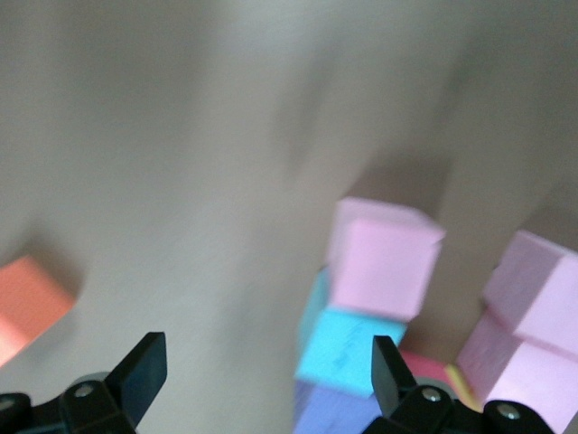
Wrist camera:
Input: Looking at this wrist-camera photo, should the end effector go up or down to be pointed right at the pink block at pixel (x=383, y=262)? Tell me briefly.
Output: The answer is up.
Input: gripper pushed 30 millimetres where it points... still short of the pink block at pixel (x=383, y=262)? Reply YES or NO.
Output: YES
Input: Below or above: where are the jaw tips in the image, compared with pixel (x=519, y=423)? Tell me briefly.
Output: The jaw tips appear above pixel (x=519, y=423) in the image.
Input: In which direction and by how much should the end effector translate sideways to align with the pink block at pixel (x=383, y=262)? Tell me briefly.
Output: About 70 millimetres right.
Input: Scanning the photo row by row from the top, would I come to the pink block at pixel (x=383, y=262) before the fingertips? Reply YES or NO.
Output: YES.
